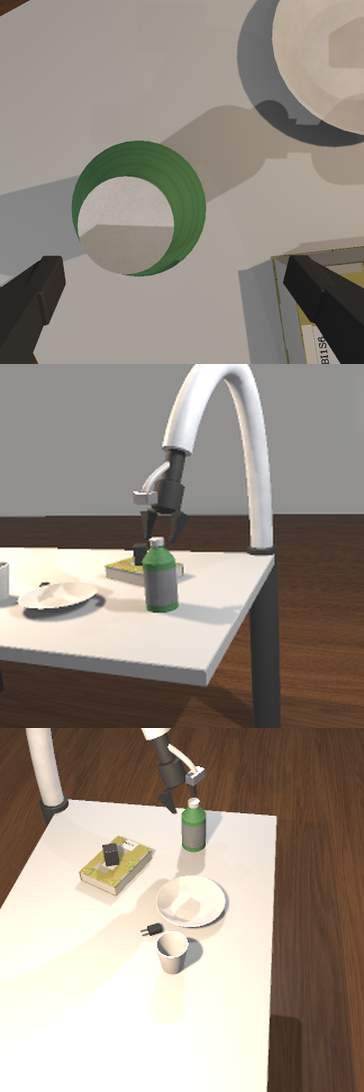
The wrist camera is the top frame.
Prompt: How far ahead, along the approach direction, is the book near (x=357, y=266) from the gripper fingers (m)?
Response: about 0.078 m

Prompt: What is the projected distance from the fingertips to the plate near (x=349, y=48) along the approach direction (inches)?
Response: about 6.9 in

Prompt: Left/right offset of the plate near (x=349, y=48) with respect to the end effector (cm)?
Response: 18.5 cm right

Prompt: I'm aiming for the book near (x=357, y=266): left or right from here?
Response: right

